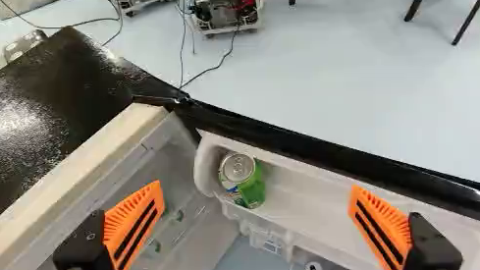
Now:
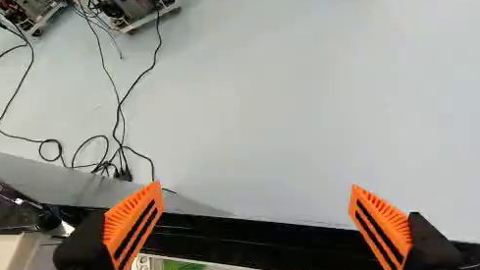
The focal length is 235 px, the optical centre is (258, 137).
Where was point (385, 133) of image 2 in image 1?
hidden
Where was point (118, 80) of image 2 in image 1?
[186, 68]
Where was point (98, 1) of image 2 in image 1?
[194, 4]
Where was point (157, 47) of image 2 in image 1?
[226, 53]
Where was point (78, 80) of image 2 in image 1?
[150, 59]
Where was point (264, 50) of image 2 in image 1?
[320, 83]
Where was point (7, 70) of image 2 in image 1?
[92, 33]
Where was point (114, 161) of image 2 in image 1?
hidden
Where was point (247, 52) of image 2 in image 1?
[304, 80]
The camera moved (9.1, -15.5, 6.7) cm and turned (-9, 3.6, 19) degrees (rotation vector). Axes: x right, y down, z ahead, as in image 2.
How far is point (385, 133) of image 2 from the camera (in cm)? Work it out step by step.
In image 1: hidden, so can't triangulate
Depth by eye ≈ 101.3 cm
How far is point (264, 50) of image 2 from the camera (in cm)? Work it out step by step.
In image 1: (320, 83)
Lens distortion: small
Corrected for the turn = (320, 83) rotated by (9, -3.6, -19) degrees = (280, 28)
Parallax in y = 28 − 50 = -22 px
Pixels from centre = 28 − 137 = -109 px
Depth = (focal length × move down − pixels from centre × move ahead) ÷ parallax = (235 × (-15.5) − (-109) × 6.7) ÷ (-22) = (-3642.5 − (-730.3)) ÷ (-22) = -2912.2 ÷ (-22) = 132.4 cm
